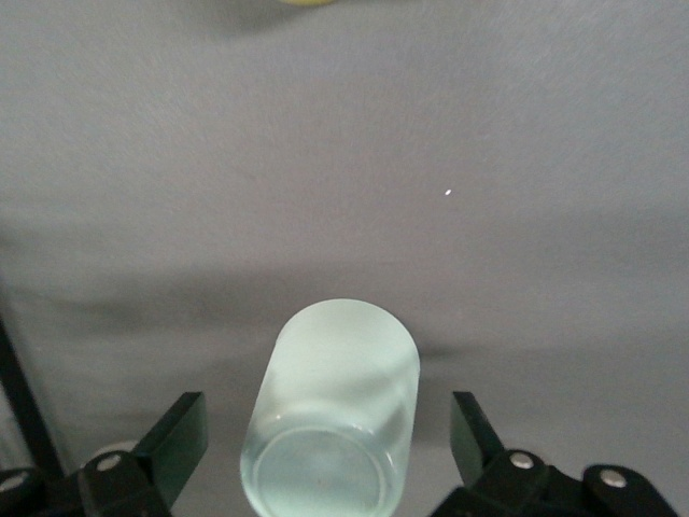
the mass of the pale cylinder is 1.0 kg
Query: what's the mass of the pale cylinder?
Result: 1.0 kg
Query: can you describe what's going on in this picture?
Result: a pale, frosted-looking cylinder with a clear, rounded end sits between two black gripper fingers, over a plain grey surface. there's a bit of something yellow at the top edge and a dark strip along the left side. soft shadows fall across the grey surface.
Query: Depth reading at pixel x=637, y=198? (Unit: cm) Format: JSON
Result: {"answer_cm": 18.9}
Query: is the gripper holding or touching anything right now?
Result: no, its fingers are open on either side of the pale cylinder without touching it.
